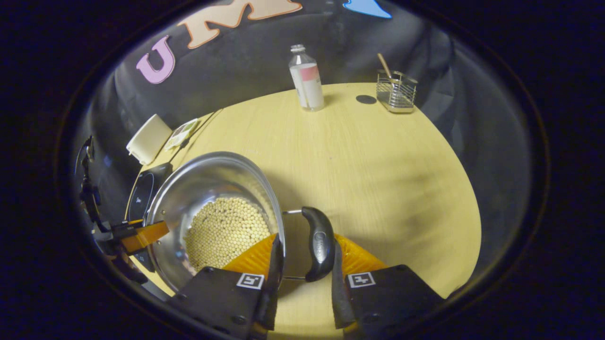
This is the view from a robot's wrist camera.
### Does the camera see the surface at 320,240 from a shorter distance than the surface at 294,158?
Yes

### Which is at a greater distance from the camera, the surface at 194,231 or the surface at 335,272?
The surface at 194,231

### Give me the depth of the surface at 255,125.
35.0 centimetres

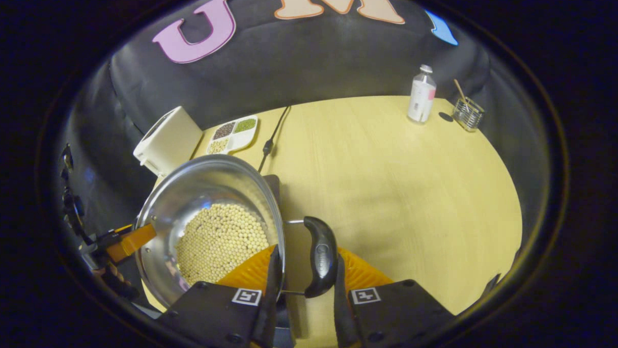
### Does the camera see the surface at 290,71 from a shorter distance than the surface at 309,171?
No

### Which is at a greater distance from the camera, the surface at 295,190 or the surface at 268,80?
The surface at 268,80

### Give me the depth of the surface at 387,273.
17.4 centimetres

